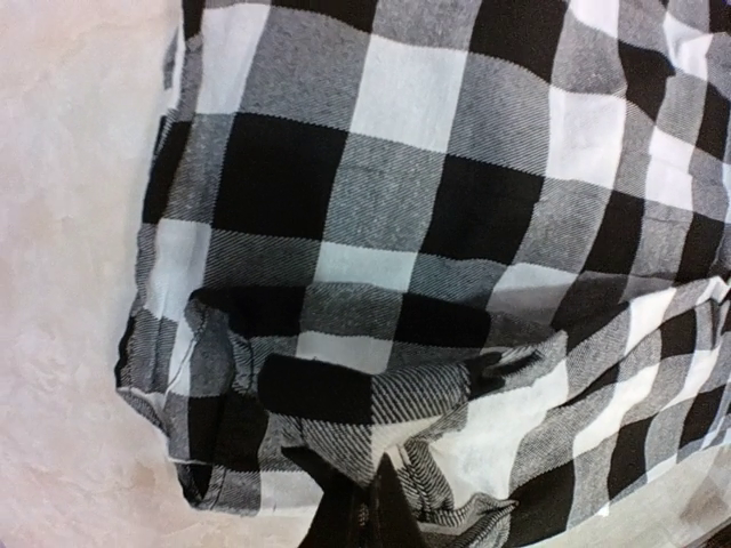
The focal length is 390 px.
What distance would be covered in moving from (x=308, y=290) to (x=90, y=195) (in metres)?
0.100

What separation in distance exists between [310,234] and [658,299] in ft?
0.552

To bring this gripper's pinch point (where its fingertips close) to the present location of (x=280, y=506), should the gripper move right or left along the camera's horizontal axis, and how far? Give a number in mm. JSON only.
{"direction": "left", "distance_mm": 36}

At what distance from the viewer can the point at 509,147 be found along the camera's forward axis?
0.439 ft

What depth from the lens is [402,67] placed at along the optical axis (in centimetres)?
12.9

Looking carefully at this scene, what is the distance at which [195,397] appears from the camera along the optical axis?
5.40 inches

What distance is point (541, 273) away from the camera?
0.151m

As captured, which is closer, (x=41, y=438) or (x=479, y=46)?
(x=479, y=46)

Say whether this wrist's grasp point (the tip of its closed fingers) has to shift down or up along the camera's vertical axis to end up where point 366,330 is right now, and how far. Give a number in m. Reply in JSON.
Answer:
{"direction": "up", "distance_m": 0.030}

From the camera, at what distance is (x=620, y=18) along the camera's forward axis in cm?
13.1

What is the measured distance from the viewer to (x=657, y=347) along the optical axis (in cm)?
16.0

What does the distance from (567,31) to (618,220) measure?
8.8 cm

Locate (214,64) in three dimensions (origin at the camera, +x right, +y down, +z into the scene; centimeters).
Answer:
(-5.2, -7.1, 11.6)

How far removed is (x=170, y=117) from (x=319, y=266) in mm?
76

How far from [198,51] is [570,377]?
0.198 m

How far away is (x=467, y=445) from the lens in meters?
0.154

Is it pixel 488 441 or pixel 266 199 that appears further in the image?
pixel 488 441

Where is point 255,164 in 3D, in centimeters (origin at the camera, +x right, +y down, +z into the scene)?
(-3.6, -3.5, 12.4)

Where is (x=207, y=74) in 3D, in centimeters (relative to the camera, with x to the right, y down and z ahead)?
(-5.4, -6.7, 11.7)

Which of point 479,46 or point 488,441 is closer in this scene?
point 479,46

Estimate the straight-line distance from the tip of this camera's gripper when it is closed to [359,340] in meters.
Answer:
0.053

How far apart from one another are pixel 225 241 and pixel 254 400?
2.48 inches

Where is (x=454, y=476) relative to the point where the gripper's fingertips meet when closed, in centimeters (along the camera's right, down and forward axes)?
(4.1, 4.2, 6.4)

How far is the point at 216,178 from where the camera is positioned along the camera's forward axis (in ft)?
0.403

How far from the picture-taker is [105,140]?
126mm
